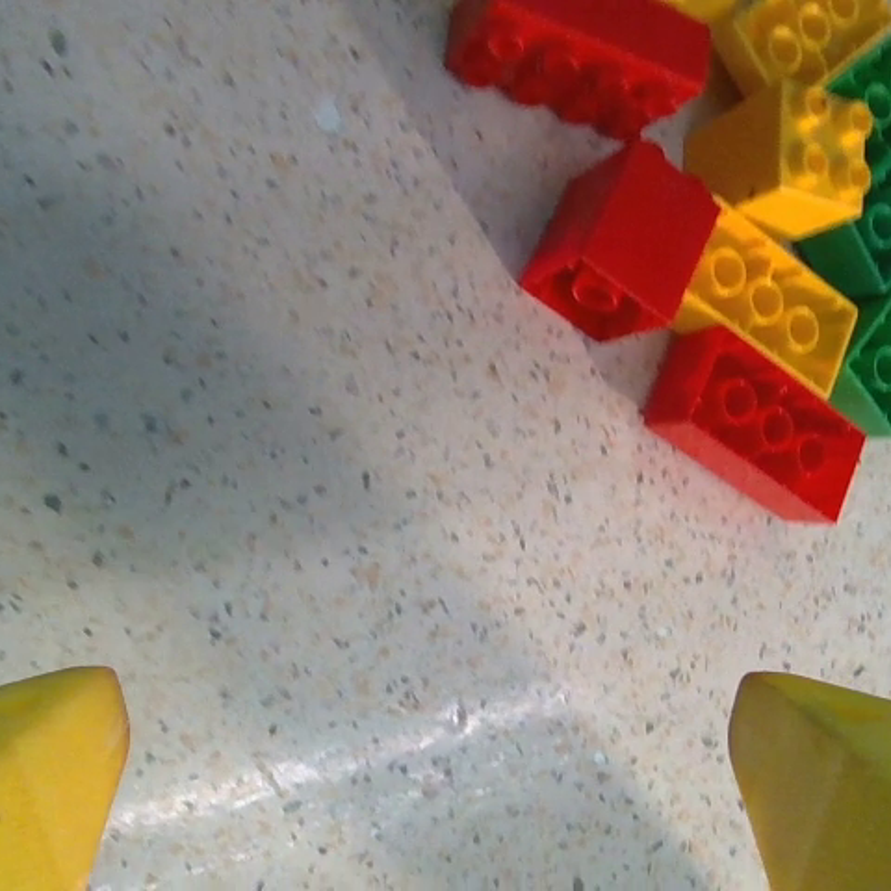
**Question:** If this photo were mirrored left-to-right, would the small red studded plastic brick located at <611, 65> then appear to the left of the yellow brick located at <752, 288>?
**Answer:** no

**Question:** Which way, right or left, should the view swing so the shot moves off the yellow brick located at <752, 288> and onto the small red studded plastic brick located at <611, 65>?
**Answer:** left

